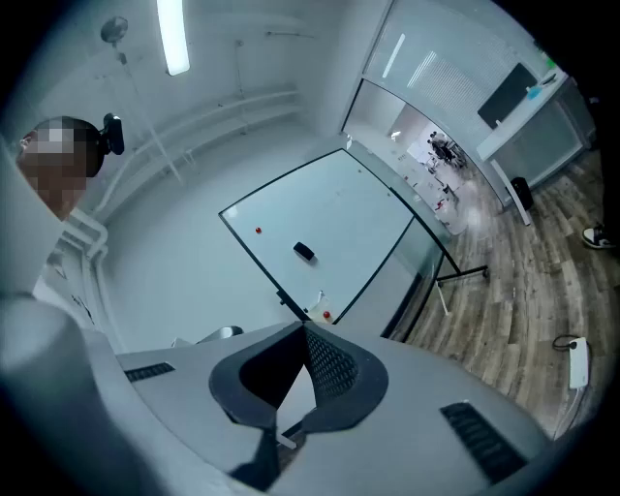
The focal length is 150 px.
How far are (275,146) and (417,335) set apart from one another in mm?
2887

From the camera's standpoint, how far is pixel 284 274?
741 millimetres

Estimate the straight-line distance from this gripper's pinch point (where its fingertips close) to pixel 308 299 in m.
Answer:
0.65

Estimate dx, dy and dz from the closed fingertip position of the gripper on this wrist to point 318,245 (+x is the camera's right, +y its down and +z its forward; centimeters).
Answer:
(5.5, -6.1, 72.0)

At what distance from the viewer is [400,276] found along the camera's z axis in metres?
1.59

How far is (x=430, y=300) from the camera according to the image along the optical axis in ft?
4.00

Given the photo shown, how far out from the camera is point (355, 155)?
1834mm

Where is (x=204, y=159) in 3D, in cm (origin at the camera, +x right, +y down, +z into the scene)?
(-149.4, -125.1, 163.6)

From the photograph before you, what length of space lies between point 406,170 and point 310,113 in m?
1.79

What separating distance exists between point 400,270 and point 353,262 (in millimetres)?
1176

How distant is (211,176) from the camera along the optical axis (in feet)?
5.15

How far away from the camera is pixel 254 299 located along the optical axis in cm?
123.4

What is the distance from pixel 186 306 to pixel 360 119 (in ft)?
11.00

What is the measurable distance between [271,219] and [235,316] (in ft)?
3.12

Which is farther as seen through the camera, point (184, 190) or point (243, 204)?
point (184, 190)

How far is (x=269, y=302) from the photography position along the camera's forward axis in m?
1.26

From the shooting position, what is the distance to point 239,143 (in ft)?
6.00

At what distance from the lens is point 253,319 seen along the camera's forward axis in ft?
3.86

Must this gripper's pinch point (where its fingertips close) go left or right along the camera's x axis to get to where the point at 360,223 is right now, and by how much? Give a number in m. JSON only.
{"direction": "right", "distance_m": 0.347}

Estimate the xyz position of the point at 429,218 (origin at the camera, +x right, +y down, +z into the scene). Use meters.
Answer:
(1.677, -0.400, 1.693)

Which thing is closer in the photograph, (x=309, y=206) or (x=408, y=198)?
(x=309, y=206)

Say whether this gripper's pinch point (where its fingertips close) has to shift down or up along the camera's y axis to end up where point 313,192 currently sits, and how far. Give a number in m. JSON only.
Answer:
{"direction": "up", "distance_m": 0.419}

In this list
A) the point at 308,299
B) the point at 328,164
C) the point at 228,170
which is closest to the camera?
the point at 308,299

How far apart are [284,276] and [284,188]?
1.846ft

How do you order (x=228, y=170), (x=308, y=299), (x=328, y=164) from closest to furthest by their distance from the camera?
(x=308, y=299)
(x=328, y=164)
(x=228, y=170)

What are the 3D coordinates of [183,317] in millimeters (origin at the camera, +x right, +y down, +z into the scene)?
(-1177, 657, 1035)

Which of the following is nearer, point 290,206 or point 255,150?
point 290,206
